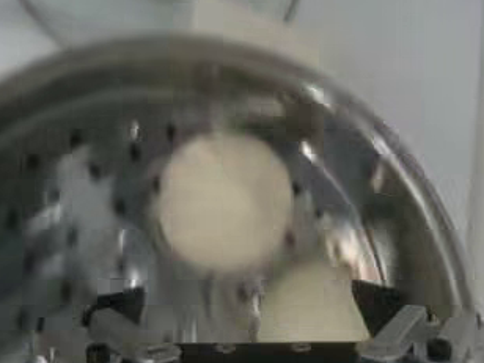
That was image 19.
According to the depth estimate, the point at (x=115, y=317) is 17.5 cm from the camera.
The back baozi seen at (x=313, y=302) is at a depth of 28.8 cm.
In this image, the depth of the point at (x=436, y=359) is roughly 15.5 cm.
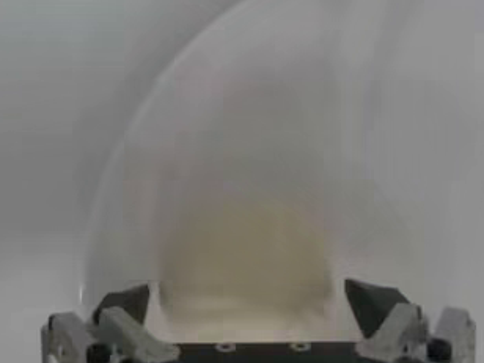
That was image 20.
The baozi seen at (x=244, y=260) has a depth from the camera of 24.6 cm.
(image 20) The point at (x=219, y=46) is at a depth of 21.5 cm.
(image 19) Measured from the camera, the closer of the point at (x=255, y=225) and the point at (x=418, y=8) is the point at (x=255, y=225).
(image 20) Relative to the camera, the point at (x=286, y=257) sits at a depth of 25.1 cm.
